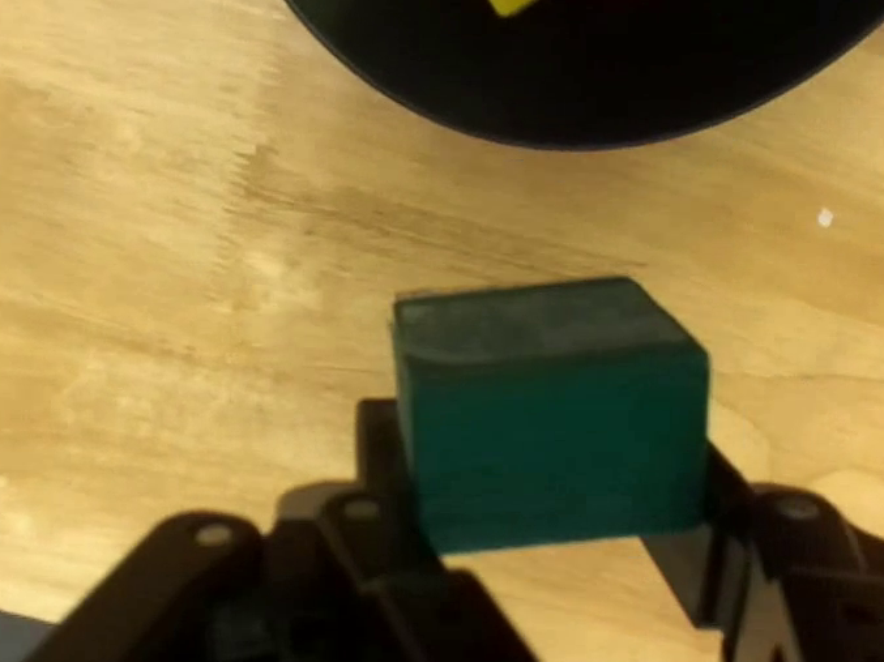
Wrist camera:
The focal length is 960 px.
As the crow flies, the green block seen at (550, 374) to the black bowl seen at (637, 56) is fifteen centimetres.
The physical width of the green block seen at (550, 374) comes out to four centimetres.
